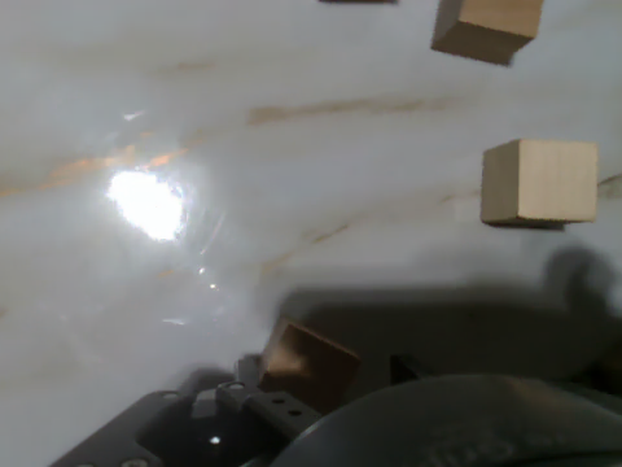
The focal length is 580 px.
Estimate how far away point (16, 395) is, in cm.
23.8
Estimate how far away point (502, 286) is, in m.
0.244
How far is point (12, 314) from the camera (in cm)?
23.9
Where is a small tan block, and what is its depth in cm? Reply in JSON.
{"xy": [538, 173], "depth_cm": 21.6}
